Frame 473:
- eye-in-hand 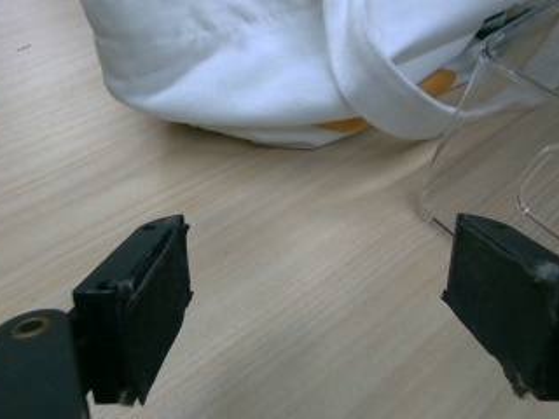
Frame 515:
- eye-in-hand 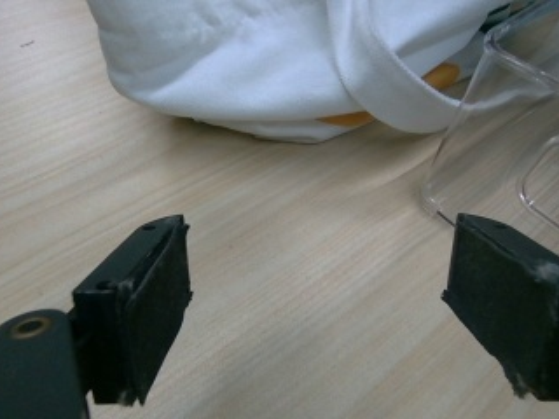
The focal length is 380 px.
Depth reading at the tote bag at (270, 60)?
Around 172 mm.
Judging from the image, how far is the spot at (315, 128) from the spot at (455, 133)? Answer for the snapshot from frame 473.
Around 66 mm.
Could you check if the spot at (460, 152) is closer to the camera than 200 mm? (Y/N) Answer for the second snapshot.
Y.
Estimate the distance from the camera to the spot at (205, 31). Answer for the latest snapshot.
Around 173 mm.
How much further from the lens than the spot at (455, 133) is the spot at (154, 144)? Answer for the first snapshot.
Around 62 mm.
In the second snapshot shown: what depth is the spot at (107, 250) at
Around 161 mm.
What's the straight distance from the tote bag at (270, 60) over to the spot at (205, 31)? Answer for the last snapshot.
Around 32 mm.
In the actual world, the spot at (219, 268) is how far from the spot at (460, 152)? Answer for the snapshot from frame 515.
Around 106 mm.
